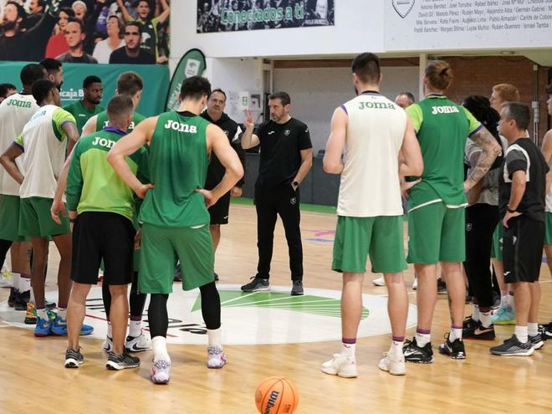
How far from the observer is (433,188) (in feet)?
42.1

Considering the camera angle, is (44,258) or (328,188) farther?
(328,188)

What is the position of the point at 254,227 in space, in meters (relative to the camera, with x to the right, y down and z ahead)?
(-0.32, 0.30, 29.45)

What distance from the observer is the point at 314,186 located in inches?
1494

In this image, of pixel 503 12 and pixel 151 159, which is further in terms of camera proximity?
pixel 503 12

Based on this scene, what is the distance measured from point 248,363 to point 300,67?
29.4 metres

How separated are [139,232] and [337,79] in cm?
2853

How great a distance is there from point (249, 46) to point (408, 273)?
20348 millimetres

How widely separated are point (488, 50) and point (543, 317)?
17.5 m

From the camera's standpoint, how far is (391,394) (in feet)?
37.6

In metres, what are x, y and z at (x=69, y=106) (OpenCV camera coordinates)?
(-1.85, -0.90, 17.55)

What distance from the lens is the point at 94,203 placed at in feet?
39.9

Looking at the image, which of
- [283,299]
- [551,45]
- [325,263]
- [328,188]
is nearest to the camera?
[283,299]

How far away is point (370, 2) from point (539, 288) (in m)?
22.9

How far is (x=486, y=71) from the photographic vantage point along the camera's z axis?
36.5 metres

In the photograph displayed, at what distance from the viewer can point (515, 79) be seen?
117 ft

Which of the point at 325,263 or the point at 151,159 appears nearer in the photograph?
the point at 151,159

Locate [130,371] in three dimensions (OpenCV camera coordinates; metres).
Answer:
(-0.92, 1.04, 12.35)

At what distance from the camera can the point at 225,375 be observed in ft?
40.2

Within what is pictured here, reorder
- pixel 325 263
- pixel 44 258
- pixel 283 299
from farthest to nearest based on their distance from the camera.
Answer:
pixel 325 263 → pixel 283 299 → pixel 44 258

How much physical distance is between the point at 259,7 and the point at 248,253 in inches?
678

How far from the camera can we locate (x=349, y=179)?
479 inches

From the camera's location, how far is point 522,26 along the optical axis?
31.3m
